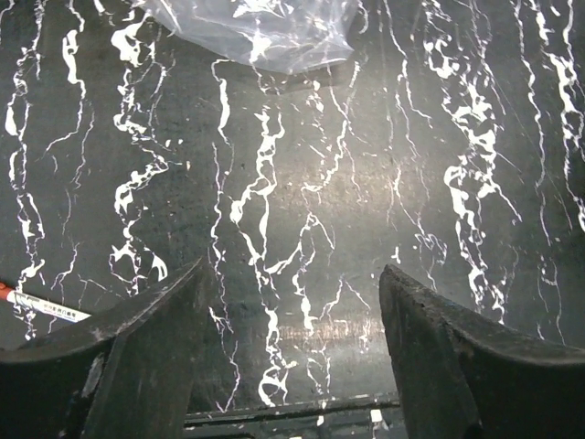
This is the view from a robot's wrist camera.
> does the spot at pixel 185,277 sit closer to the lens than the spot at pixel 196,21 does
Yes
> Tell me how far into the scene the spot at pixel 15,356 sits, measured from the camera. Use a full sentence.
From the viewpoint of this photo, the spot at pixel 15,356 is 6.5 cm away.
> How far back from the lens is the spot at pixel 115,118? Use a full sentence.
The distance from the camera to the spot at pixel 115,118 is 37.6 cm.
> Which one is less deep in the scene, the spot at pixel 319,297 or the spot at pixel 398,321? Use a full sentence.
Of the two, the spot at pixel 319,297 and the spot at pixel 398,321, the one nearest the camera is the spot at pixel 398,321.
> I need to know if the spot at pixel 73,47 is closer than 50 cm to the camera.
Yes
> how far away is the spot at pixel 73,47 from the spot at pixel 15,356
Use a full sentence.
The distance from the spot at pixel 15,356 to the spot at pixel 73,47 is 39.9 cm.
